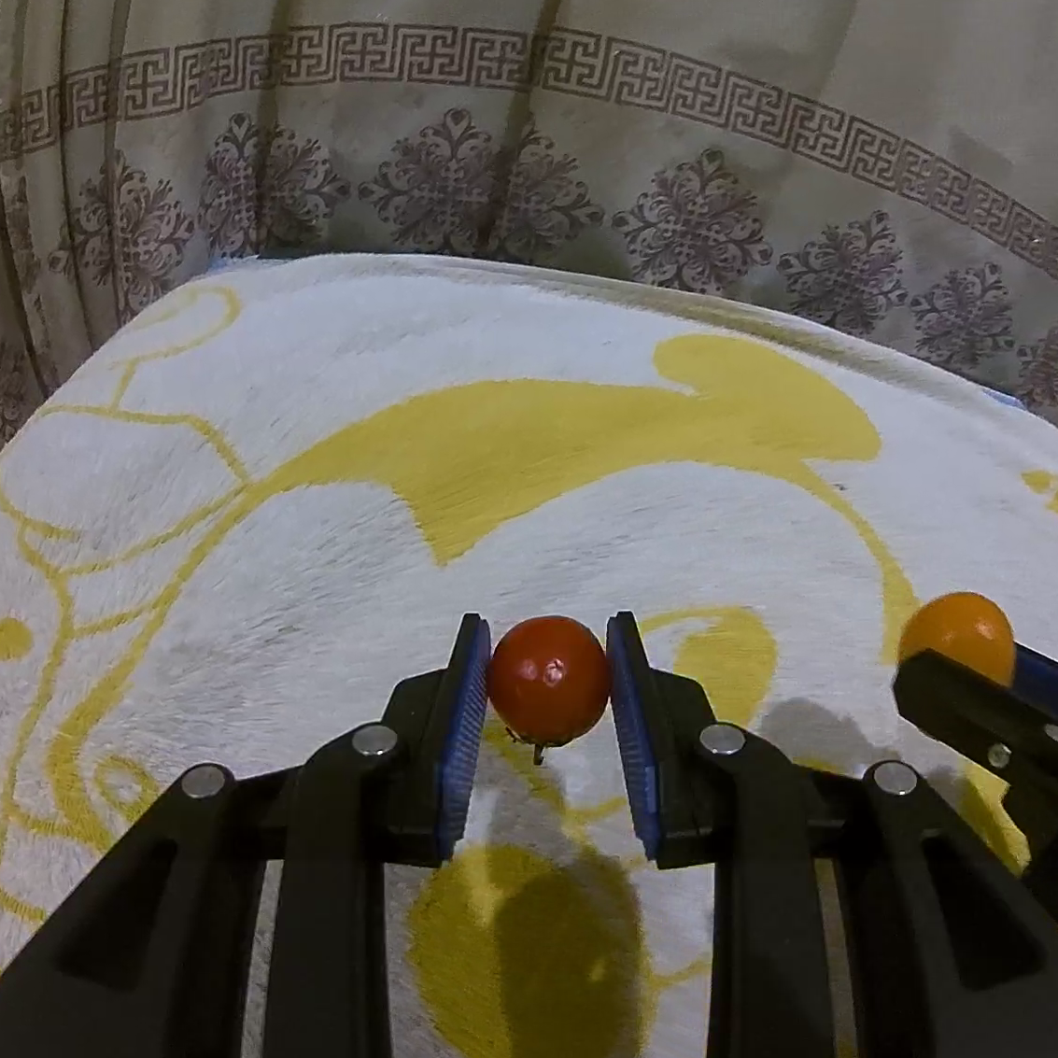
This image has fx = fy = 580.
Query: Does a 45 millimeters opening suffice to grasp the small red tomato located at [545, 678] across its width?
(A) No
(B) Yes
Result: (B)
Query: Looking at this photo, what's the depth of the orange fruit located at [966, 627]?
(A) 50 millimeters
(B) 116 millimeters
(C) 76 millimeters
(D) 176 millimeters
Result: (B)
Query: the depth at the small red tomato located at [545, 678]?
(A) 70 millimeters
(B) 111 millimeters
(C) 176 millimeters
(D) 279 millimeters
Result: (B)
